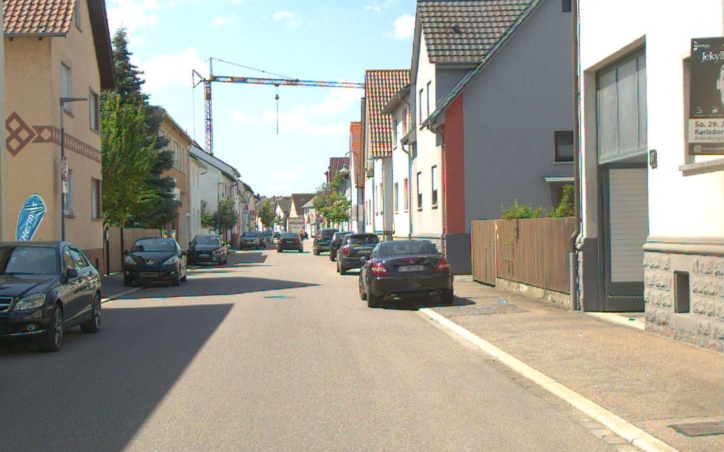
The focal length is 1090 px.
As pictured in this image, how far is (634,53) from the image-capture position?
17.1 metres

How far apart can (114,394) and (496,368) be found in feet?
14.4

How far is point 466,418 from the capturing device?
30.0ft

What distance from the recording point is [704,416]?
875cm

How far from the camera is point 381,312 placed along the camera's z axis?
68.2 feet

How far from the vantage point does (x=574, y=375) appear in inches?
453

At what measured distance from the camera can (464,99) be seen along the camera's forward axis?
35.6 m

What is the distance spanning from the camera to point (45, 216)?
24.0 meters

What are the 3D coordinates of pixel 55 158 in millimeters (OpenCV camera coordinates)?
(-8095, -1701, 28556)

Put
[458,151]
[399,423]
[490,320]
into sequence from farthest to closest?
1. [458,151]
2. [490,320]
3. [399,423]

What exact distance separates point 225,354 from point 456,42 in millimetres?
25930

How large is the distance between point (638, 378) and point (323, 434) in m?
3.99

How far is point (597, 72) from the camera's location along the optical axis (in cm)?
1926

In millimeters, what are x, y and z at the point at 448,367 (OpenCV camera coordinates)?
(988, 1544, 12511)

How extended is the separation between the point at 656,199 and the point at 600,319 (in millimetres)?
2835

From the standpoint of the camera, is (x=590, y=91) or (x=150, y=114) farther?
(x=150, y=114)

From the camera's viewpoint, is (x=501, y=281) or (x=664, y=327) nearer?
(x=664, y=327)

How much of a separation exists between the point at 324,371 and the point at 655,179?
19.7 ft

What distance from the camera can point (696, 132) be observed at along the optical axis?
823cm

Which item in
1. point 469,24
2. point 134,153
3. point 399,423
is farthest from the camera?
point 134,153

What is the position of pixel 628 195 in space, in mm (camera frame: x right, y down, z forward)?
(4613, -503, 19262)

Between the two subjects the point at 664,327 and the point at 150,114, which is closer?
the point at 664,327

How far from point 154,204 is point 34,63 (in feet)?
55.4
